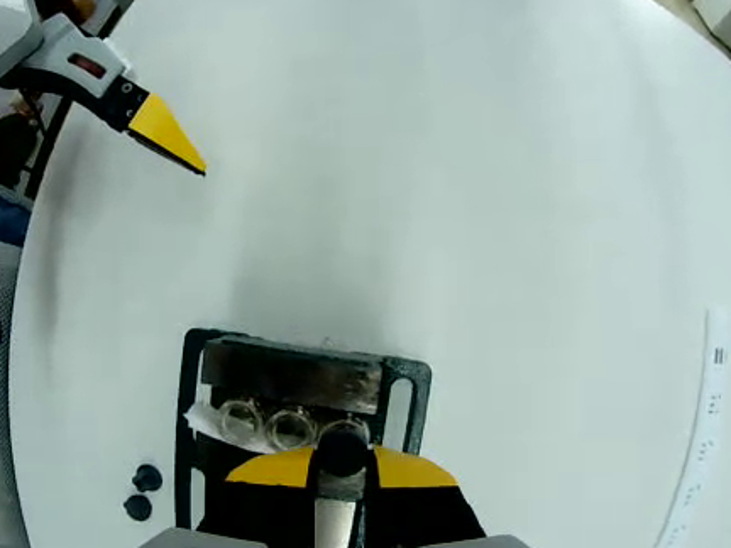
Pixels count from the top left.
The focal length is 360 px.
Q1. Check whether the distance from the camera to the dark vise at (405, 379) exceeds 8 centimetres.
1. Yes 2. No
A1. 1

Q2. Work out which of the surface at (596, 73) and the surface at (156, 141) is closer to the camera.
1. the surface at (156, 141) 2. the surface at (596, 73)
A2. 1

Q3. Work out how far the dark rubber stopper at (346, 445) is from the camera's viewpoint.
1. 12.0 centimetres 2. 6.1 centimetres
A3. 1

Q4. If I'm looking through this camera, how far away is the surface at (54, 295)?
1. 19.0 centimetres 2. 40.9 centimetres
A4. 1

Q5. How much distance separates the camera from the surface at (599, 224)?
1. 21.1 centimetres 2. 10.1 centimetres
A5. 1

